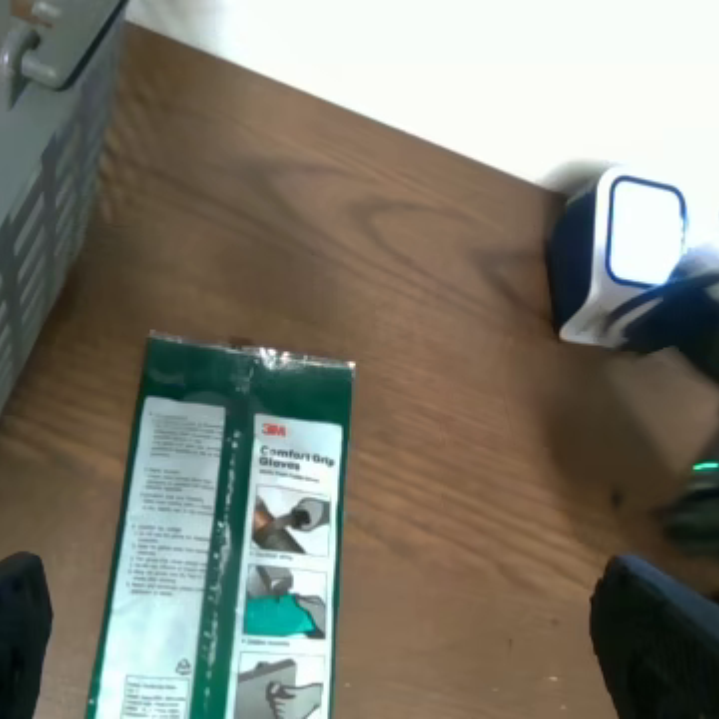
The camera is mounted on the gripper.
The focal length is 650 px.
Seen from my wrist camera, is the package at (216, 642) above or below my line, and how far (millimeters)? A rough figure will do. Return JSON. Count down as positive.
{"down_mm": 242}
How far in front of the tool tip does the package sit along the gripper's axis, ignoring sideways offset (millimeters)? A rough figure will do. Return JSON.
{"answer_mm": 196}
is the gripper right of the package
Return JSON.
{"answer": true}
